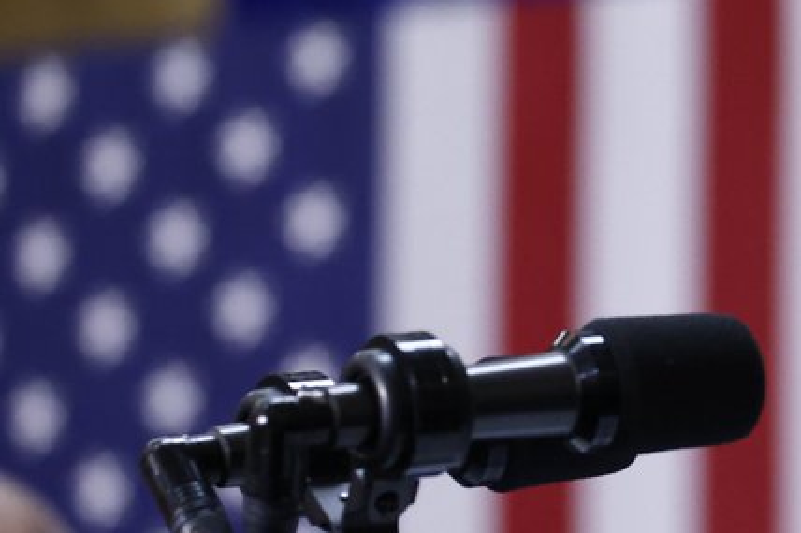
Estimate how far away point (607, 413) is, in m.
2.882
